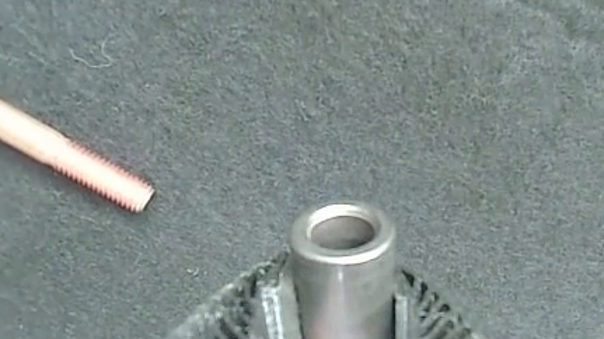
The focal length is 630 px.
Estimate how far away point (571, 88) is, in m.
0.193
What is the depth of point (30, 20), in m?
0.179
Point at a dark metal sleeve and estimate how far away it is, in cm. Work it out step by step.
Position in the image: (345, 303)
Edges: (299, 306), (393, 302)
Apparent size = √((393 - 299)² + (306 - 302)²) = 94 px
Real size ≈ 1.8 cm
Distance = focal length · real size / apparent size = 630 · 1.8 / 94 = 12.1 cm
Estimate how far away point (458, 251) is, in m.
0.203
